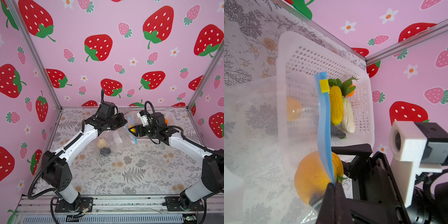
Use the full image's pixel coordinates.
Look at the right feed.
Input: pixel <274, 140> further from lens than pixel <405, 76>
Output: no
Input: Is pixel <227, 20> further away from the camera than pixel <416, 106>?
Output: no
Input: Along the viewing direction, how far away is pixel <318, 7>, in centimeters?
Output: 42.0
